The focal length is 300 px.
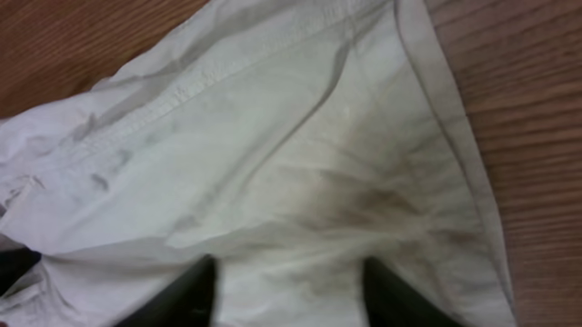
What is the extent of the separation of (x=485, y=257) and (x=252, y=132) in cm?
19.3

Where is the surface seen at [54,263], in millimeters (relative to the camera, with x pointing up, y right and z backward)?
(-122, -281, -351)

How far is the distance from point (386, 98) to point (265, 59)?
0.093 m

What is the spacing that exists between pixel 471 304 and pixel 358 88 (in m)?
0.179

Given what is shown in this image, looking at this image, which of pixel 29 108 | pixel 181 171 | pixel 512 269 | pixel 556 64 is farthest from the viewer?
pixel 29 108

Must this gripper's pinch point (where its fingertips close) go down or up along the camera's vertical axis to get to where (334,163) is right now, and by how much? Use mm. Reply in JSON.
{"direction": "up", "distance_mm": 34}

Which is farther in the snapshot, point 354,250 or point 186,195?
point 186,195

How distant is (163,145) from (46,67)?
161 millimetres

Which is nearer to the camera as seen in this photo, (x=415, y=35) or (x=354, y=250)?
(x=415, y=35)

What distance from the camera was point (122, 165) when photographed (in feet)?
0.929

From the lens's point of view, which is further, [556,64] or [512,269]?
[512,269]

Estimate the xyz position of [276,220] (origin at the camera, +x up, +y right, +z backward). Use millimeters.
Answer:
(-49, -10, -247)

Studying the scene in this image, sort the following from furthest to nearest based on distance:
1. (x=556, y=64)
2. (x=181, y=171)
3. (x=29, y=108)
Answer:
(x=29, y=108) > (x=181, y=171) > (x=556, y=64)

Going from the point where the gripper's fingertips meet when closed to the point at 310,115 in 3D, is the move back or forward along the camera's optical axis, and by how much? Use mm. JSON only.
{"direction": "forward", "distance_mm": 125}

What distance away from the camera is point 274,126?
22.9cm

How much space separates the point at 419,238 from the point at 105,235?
30.5cm

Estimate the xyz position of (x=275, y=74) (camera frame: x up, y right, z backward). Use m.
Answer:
(0.066, -0.010, -0.220)

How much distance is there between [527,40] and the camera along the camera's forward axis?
17.0 centimetres

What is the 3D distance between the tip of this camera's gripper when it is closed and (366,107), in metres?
0.146

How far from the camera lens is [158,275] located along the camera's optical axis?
0.315 meters

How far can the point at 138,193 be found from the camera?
0.948 ft

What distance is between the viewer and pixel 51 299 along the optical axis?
359 mm

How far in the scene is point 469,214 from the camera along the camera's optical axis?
0.203m

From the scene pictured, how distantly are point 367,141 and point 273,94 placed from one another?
0.078 m

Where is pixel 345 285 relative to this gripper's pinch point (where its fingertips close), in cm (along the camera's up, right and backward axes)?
(-6.7, 4.7, -14.8)

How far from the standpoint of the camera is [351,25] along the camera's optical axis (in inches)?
7.78

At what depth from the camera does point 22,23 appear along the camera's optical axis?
0.293m
